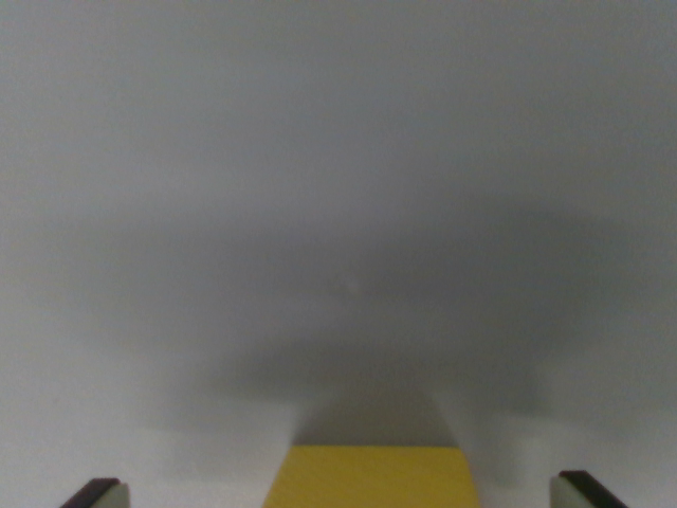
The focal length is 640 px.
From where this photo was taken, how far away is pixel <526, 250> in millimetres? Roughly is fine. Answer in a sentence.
Its depth is about 160 millimeters.
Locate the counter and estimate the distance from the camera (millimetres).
<339, 159>, 162 millimeters
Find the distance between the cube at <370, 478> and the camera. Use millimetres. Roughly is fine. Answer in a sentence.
It's roughly 150 millimeters from the lens.
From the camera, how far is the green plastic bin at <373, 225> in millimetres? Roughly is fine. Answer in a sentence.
I don't see a green plastic bin.
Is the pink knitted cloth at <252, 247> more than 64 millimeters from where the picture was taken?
I can't find the pink knitted cloth in this picture.
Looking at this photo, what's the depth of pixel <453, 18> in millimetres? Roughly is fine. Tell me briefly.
Somewhere near 159 millimeters.
